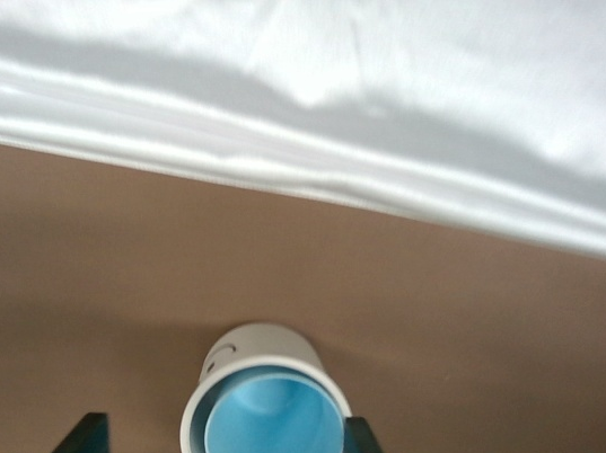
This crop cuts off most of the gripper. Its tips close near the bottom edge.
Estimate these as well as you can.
[request] Which one is less far from the gripper tips: the white mug at [256, 355] or the blue cup at [273, 441]?
[reply] the white mug
